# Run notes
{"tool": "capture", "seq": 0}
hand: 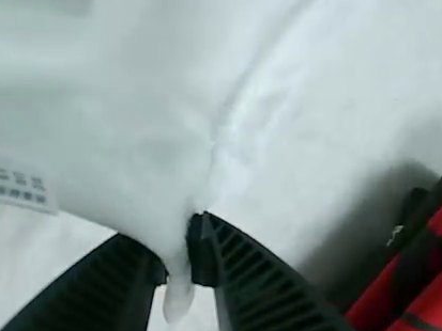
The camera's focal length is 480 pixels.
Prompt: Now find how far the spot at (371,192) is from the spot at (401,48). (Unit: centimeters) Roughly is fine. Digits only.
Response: 6

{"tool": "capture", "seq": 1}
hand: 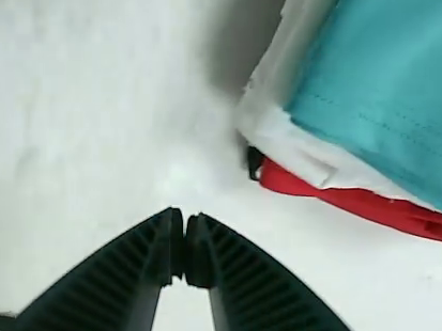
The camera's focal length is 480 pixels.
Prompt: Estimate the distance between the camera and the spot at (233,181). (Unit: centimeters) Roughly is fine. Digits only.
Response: 25

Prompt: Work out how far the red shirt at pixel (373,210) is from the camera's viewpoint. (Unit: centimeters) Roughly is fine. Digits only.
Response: 23

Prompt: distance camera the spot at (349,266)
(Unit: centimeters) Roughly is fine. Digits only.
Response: 28

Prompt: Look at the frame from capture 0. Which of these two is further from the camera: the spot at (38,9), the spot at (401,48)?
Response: spot at (401,48)

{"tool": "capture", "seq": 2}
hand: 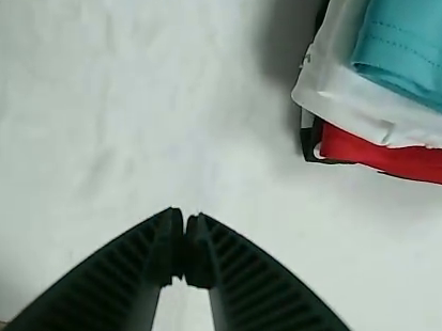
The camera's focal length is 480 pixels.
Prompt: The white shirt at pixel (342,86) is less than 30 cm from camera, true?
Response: yes

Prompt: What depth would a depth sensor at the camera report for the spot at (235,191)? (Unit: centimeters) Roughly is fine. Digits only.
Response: 26

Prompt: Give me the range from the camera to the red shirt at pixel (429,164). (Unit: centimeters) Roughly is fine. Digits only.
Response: 24

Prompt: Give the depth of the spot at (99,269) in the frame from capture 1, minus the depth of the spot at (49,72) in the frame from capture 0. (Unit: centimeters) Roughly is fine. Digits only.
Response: -5

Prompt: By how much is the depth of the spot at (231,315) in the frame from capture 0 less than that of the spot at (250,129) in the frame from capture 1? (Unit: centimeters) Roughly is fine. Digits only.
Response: 10

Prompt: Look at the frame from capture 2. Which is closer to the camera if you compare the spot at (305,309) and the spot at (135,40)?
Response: spot at (305,309)

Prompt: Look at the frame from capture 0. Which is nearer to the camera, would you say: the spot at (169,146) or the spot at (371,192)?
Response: spot at (169,146)

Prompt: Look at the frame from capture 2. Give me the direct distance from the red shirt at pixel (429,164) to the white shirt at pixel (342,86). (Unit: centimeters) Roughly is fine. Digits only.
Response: 7

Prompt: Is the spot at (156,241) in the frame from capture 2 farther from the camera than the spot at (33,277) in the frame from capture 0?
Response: no

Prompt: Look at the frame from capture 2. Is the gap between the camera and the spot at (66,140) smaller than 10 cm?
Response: no

